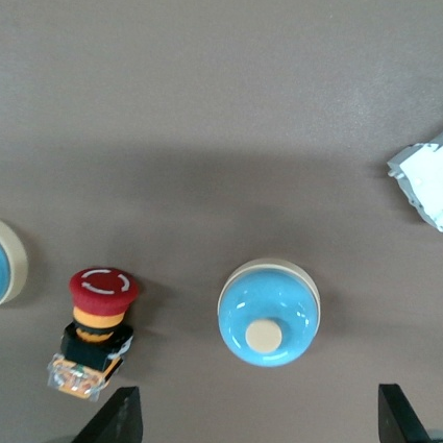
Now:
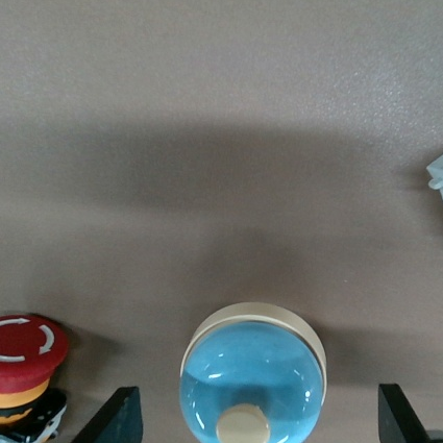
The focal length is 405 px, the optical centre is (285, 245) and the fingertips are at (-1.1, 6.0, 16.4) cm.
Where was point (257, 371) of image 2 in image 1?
[272, 300]
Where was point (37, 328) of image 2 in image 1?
[118, 277]
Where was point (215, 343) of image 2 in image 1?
[243, 282]
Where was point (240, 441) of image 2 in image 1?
[261, 343]
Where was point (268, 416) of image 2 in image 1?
[280, 328]
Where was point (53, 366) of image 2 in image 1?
[131, 300]
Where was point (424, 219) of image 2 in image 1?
[387, 198]
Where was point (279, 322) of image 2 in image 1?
[287, 269]
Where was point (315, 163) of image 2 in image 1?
[311, 160]
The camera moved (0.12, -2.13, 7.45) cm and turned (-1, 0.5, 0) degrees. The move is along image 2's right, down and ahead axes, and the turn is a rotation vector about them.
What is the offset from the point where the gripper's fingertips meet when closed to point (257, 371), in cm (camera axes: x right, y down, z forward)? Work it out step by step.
Match in image 1: (272, 300)
Lens distortion: small
Corrected for the turn = (272, 300) rotated by (1, -0.5, 0) degrees = (268, 293)
Parallax in y = 293 − 371 = -78 px
Pixels from centre = 293 − 245 = 48 px
Depth = (focal length × move down − pixels from centre × move ahead) / parallax = (405 × (-2.13) − 48 × 7.45) / (-78) = (-862.65 − 357.6) / (-78) = -1220.25 / (-78) = 15.6 cm
Right of the camera = (x − centre x) × depth / focal length = (257 − 285) × 15.6 / 405 = -1.1 cm
Down from the camera = (y − centre y) × depth / focal length = (371 − 245) × 15.6 / 405 = 4.9 cm
Offset = (right, down, depth) − fingertips = (-1.1, 4.9, 15.6) − (-1.1, 6.0, 16.4) = (0.0, -1.1, -0.8) cm
Would the fingertips close on that exact spot? maybe
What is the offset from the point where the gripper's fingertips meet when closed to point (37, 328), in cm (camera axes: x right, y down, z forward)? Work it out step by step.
Match in image 1: (118, 277)
Lens distortion: small
Corrected for the turn = (118, 277) rotated by (1, -0.5, 0) degrees = (114, 270)
Parallax in x = 114 − 37 = 77 px
Pixels from centre = 114 − 285 = -171 px
Depth = (focal length × move right − pixels from centre × move ahead) / parallax = (405 × 0.12 − (-171) × 7.45) / 77 = (48.6 − (-1273.95)) / 77 = 1322.55 / 77 = 17.2 cm
Right of the camera ≈ -10.7 cm
Down from the camera ≈ 3.6 cm
Offset = (right, down, depth) − fingertips = (-10.7, 3.6, 17.2) − (-1.1, 6.0, 16.4) = (-9.6, -2.4, 0.8) cm
Would the fingertips close on that exact spot? no
